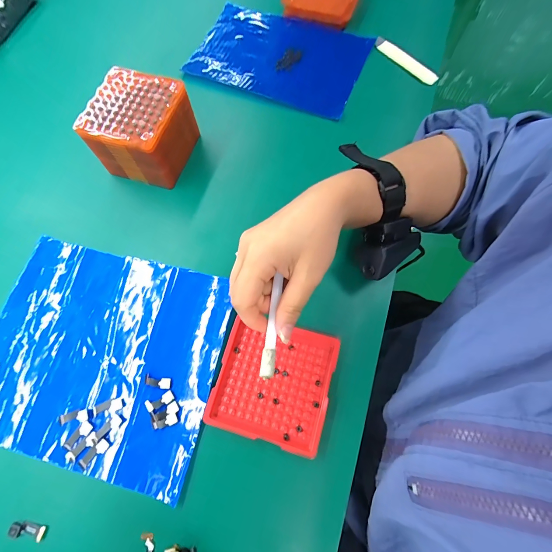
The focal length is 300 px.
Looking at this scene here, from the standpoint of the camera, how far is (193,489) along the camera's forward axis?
0.807 feet

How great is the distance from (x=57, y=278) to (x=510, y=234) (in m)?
0.420

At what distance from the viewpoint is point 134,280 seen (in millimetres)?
306

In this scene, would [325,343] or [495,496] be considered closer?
[495,496]

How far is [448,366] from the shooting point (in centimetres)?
23.0

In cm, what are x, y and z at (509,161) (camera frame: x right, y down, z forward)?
(19.5, -9.5, 24.9)

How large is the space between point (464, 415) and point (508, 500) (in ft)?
0.158

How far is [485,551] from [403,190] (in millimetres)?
240

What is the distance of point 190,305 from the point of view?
301 millimetres

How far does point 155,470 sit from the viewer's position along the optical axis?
0.836ft

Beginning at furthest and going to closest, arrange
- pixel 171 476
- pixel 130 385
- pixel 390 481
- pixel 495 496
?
pixel 130 385, pixel 171 476, pixel 390 481, pixel 495 496

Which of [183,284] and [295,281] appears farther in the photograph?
[183,284]

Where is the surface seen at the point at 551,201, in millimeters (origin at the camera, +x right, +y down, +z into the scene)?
(193, -52, 209)

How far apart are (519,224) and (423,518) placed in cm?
22.0

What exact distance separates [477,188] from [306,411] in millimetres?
257

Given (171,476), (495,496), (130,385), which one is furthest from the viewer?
(130,385)

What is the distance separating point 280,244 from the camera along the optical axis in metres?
0.207

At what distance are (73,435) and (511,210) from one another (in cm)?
42.6

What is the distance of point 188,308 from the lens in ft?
0.986

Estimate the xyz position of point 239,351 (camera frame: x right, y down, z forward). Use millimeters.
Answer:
(-35, 72, 283)

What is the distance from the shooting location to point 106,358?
0.937 feet

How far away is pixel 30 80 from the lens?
0.501 m

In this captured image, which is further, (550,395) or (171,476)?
(171,476)
